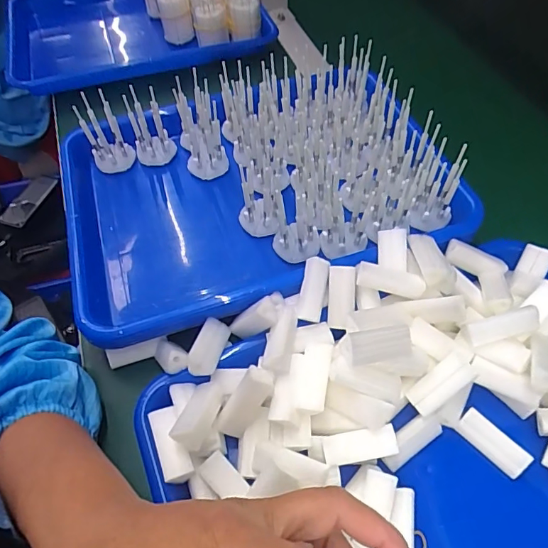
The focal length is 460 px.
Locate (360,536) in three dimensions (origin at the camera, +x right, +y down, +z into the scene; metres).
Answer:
(0.038, 0.113, 0.196)

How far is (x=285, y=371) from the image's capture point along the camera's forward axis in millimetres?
298

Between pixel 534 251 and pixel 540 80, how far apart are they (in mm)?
869

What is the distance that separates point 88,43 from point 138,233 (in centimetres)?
37.5

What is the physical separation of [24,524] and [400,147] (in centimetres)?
36.9

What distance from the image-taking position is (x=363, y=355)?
27.9 centimetres

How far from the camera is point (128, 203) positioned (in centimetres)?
42.7

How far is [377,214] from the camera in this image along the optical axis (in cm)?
37.6

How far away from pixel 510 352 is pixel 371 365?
0.095 metres

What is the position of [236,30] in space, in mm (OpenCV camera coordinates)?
(-47, -310, 578)

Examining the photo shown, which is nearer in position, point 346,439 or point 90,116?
point 346,439

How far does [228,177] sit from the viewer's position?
44.3 centimetres

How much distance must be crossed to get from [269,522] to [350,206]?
0.279 metres

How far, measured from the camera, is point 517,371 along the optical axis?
0.299 m

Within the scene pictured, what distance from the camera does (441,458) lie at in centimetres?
30.3

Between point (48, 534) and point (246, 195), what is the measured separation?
265mm

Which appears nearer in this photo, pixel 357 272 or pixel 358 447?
pixel 358 447

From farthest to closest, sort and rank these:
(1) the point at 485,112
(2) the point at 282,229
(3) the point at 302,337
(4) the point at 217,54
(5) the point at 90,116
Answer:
1. (1) the point at 485,112
2. (4) the point at 217,54
3. (5) the point at 90,116
4. (2) the point at 282,229
5. (3) the point at 302,337

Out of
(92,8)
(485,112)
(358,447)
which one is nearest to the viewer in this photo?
(358,447)

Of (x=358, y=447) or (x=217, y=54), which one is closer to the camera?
(x=358, y=447)

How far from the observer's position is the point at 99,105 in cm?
43.3

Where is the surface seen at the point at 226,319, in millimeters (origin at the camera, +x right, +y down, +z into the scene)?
(-36, 34, 340)

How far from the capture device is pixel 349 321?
0.305 meters
